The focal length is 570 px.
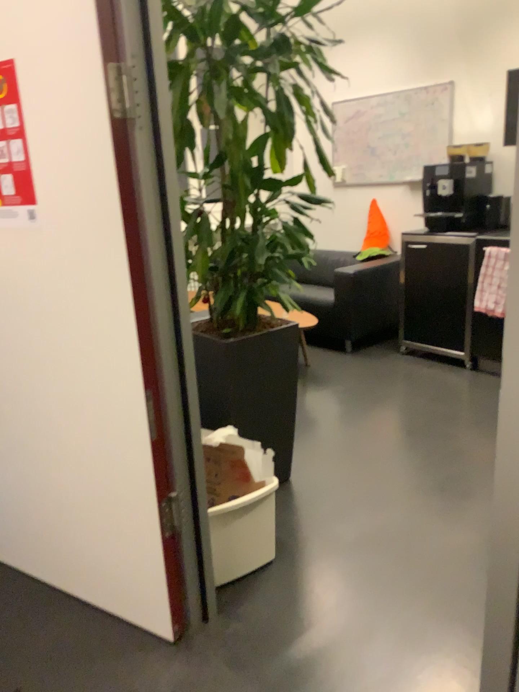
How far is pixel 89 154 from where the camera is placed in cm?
138

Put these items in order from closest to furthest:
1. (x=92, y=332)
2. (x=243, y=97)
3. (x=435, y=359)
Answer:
1. (x=92, y=332)
2. (x=243, y=97)
3. (x=435, y=359)

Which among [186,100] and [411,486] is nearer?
[186,100]

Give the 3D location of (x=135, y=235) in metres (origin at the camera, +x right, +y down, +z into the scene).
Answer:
(-0.31, -0.26, 1.42)

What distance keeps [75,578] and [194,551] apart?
1.57 ft

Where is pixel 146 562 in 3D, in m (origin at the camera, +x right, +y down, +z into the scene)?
(-0.34, 0.67, 1.70)

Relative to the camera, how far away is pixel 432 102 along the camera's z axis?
4.28m

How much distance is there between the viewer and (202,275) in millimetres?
2189

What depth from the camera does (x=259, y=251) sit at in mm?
2178

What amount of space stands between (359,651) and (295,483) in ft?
3.13

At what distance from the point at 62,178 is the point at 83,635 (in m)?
1.37

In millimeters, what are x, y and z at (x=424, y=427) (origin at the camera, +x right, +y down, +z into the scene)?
(894, 478, 3061)

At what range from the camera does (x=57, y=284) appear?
1.58 m

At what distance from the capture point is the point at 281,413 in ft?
8.15

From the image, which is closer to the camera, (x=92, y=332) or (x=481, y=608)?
(x=92, y=332)

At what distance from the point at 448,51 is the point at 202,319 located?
3.15 m

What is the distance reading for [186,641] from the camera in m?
1.73

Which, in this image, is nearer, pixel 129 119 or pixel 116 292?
pixel 129 119

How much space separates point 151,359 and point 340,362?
2773 millimetres

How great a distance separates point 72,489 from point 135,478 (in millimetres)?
308

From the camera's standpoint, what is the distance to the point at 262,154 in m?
2.38

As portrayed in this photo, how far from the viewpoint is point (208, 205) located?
2.26m

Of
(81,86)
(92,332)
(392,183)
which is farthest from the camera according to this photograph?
(392,183)
